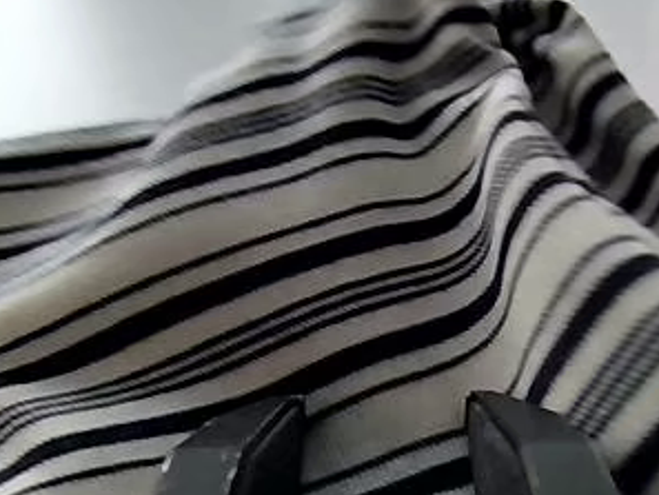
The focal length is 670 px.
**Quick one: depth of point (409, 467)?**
93 mm.

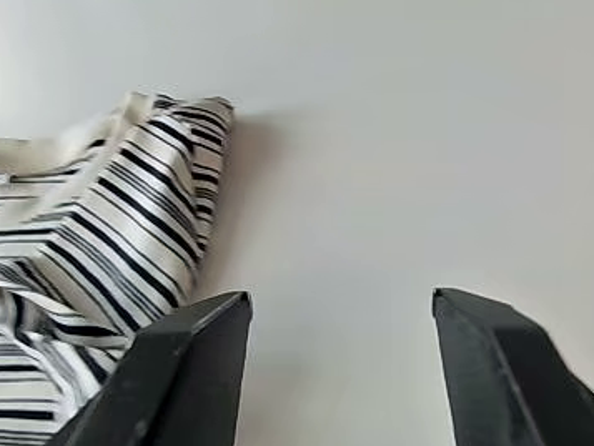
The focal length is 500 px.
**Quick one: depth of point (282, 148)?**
255 mm.

